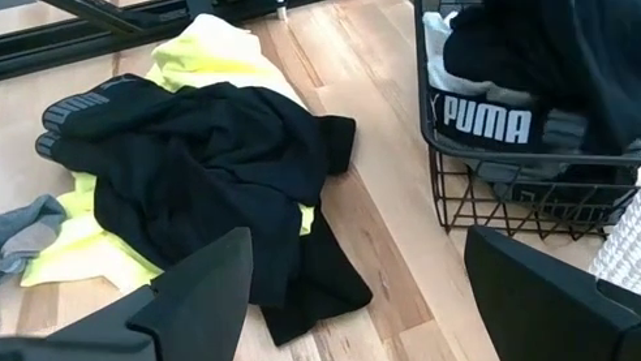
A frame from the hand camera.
<question>Tell me if pixel x=396, y=276 is nearer to the camera than 20cm.</question>
<answer>No.</answer>
<question>Tell me if pixel x=305, y=250 is nearer to the camera than 41cm.</question>
<answer>Yes.</answer>
<question>Tell me if pixel x=51, y=13 is nearer to the camera than 110cm.</question>
<answer>Yes.</answer>
<question>Tell me if pixel x=413, y=74 is nearer to the camera than 30cm.</question>
<answer>No.</answer>
<question>Tell me if pixel x=73, y=246 is nearer to the camera than 90cm.</question>
<answer>Yes.</answer>
